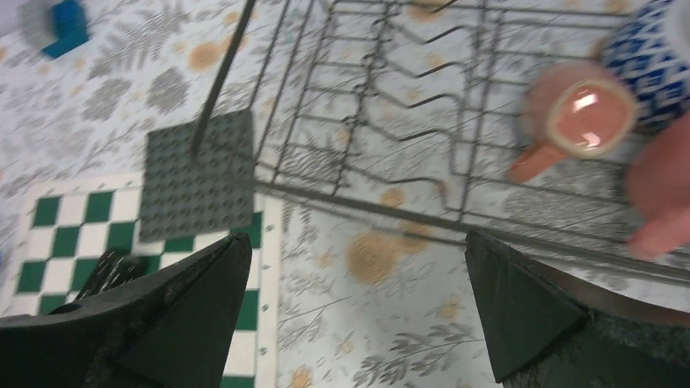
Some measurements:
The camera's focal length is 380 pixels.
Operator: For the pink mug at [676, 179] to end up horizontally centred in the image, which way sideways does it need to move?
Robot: Left.
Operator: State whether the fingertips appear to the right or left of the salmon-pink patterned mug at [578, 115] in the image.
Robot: Left.
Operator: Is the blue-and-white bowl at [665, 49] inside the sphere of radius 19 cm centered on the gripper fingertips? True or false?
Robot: False.
